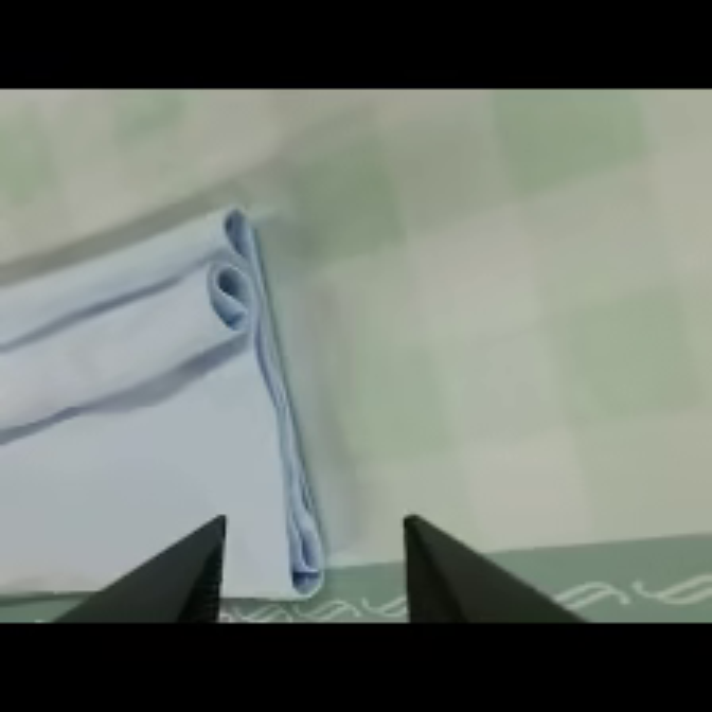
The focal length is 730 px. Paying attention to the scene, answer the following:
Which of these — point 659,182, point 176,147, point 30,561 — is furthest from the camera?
point 30,561

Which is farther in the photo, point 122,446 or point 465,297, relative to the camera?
point 122,446

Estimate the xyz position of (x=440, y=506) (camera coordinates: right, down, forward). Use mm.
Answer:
(51, 44, 286)

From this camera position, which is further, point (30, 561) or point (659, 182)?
point (30, 561)

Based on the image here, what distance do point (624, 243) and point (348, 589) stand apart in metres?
0.18

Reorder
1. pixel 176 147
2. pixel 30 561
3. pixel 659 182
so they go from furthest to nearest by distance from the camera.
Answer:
pixel 30 561 > pixel 176 147 > pixel 659 182

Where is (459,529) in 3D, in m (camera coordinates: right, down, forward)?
(0.058, 0.052, 0.283)

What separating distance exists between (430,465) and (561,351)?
0.220 ft

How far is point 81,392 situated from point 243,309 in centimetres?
11.5

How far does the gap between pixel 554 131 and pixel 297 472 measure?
0.542 ft

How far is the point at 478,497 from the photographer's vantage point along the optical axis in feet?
0.91

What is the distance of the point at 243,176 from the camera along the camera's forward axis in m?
0.30

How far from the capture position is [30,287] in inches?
14.83

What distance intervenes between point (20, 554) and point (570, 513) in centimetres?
32.3

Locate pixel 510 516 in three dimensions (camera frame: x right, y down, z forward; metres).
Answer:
(0.075, 0.045, 0.271)

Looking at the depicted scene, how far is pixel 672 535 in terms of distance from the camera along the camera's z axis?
0.24 meters

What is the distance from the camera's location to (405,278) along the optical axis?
0.27 metres

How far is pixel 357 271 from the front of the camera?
0.928ft

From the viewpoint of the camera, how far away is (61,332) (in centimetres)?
37.5

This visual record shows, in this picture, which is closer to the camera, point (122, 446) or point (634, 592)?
point (634, 592)

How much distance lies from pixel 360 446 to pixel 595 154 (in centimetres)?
13.7

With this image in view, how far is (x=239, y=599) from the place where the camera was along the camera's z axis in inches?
13.93

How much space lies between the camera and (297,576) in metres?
0.33
